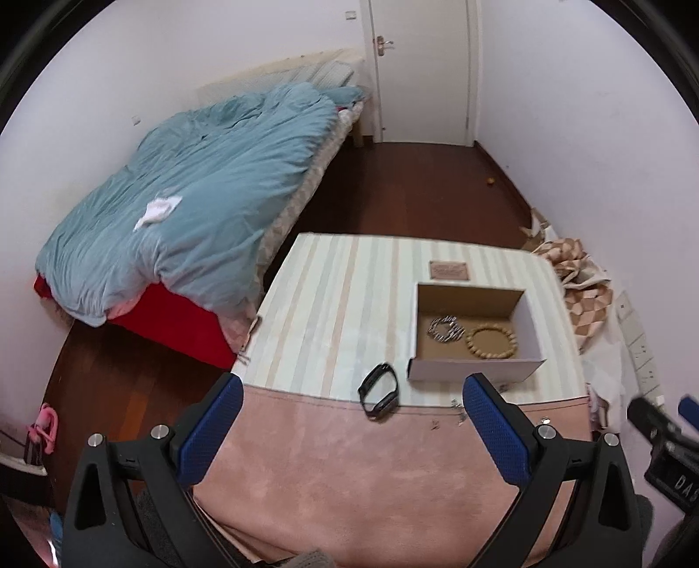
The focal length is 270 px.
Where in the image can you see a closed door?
[420,70]

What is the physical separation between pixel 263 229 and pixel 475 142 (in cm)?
240.4

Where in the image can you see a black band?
[379,391]

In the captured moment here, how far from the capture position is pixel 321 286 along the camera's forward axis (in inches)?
19.08

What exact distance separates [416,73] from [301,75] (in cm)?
95.9

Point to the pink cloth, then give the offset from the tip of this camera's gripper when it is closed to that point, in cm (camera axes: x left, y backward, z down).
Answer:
(350, 472), offset (0.1, -15.1, 18.4)

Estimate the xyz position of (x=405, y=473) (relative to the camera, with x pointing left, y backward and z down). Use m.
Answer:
(-0.067, -0.274, 0.218)

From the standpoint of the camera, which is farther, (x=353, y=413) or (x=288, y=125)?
(x=288, y=125)

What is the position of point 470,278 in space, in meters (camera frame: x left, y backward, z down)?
(-0.222, -0.465, -0.034)

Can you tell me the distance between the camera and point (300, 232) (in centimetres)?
136.2

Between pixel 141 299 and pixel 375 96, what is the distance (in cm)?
231.1

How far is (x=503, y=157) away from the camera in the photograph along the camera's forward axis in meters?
1.532

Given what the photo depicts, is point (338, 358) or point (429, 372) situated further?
point (338, 358)

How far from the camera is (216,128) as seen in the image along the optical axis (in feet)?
4.579

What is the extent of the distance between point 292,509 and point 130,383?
3.529 ft

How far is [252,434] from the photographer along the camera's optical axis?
1.046ft

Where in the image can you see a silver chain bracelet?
[446,329]

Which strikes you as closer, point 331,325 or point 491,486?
point 491,486

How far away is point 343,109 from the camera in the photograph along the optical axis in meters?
1.440

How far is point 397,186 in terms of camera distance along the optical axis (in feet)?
5.265

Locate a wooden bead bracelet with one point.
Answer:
(492, 341)

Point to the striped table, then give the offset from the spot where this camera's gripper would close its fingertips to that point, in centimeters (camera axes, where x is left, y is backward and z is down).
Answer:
[341, 306], offset (1.7, -32.1, -1.8)

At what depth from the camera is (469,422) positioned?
30.4 cm
